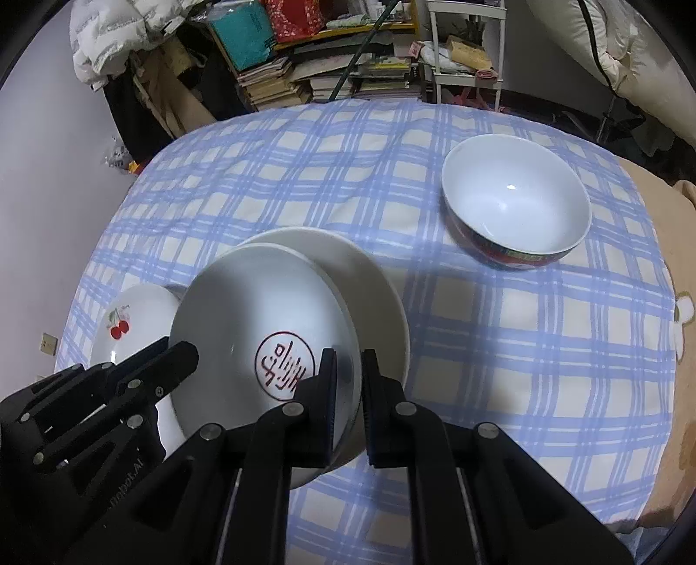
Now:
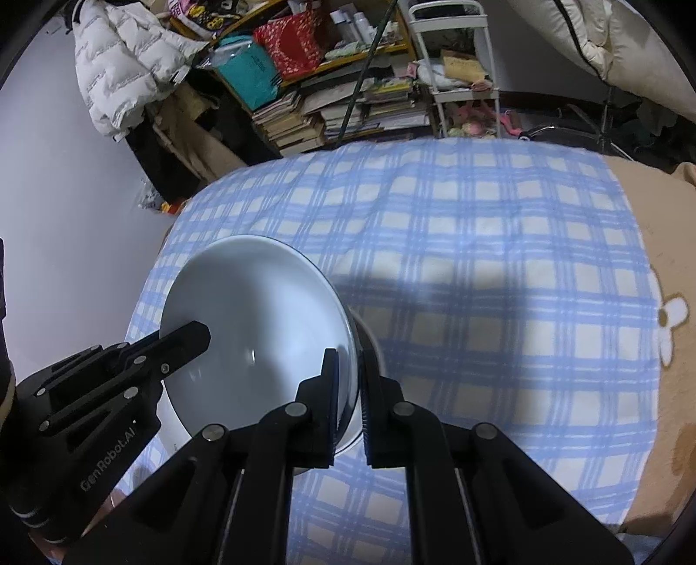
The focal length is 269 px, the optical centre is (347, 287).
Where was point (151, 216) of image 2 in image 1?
[116, 175]
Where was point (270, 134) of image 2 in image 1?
[253, 97]
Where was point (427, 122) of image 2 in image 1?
hidden
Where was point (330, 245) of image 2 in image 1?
[325, 192]
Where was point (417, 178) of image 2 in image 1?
[432, 134]
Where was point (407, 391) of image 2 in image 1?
[428, 378]
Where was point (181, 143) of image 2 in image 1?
[159, 99]
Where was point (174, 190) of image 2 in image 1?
[144, 148]
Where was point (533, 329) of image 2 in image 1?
[570, 307]
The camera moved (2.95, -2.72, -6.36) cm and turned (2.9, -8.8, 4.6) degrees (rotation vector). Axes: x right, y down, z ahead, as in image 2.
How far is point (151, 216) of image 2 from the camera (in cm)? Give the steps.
Match in image 1: (116, 175)
Lens distortion: too large to triangulate
Depth ≈ 104.6 cm
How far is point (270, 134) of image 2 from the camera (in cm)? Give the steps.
Match in image 1: (253, 97)
Lens distortion: too large to triangulate
Depth ≈ 95.9 cm
